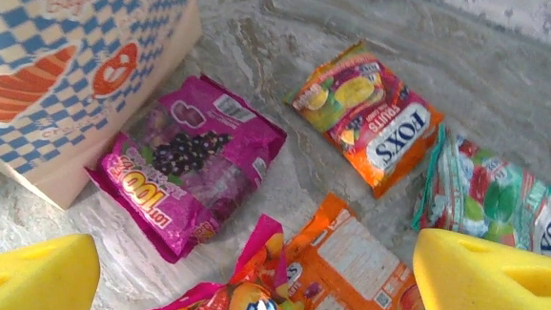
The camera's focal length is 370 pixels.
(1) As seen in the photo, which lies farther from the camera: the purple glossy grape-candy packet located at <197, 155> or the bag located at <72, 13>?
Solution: The purple glossy grape-candy packet
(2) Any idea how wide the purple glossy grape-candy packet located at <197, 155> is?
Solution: Around 16.5 cm
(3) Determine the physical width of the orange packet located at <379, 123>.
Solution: Around 15.8 cm
